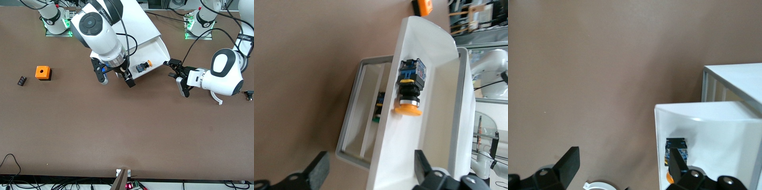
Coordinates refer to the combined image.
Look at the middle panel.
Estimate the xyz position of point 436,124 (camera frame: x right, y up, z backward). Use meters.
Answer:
(0.114, -0.060, -0.324)

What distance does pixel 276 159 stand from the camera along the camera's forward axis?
295 mm

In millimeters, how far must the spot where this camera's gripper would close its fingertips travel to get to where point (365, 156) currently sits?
222

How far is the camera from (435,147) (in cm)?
31.4

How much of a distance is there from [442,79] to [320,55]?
285mm

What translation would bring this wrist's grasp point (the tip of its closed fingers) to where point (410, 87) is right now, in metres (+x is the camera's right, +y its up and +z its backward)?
(0.050, 0.075, -0.057)

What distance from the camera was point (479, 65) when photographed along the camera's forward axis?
769 millimetres

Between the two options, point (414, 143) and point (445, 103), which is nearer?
point (414, 143)

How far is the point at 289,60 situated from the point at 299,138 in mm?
165

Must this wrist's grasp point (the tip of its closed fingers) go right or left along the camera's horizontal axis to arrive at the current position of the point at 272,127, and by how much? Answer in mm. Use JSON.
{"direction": "left", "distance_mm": 196}

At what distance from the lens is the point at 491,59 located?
0.747 m

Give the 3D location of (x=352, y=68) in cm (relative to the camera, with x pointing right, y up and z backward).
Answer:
(-8.5, 8.2, -44.2)

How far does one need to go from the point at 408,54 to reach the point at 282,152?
30.7 cm

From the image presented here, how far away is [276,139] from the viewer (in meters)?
0.293

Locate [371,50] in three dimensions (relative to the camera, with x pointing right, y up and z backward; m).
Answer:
(-0.036, 0.153, -0.504)

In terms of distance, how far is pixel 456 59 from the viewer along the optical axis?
0.316 meters

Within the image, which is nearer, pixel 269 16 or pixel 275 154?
pixel 269 16

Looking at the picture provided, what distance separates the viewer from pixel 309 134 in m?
0.350

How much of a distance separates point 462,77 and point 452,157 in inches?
5.71

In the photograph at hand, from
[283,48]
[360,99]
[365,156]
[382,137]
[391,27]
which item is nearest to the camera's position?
[382,137]

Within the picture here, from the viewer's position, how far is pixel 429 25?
256 millimetres

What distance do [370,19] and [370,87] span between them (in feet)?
0.741

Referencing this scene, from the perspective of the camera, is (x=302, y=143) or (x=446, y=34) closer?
(x=446, y=34)

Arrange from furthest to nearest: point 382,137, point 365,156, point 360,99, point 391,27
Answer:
point 391,27
point 360,99
point 365,156
point 382,137

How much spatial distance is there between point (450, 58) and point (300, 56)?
316 mm

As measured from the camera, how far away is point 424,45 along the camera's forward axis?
293 mm

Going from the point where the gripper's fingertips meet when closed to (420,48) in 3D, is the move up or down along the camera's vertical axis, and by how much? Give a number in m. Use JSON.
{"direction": "up", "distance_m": 0.153}
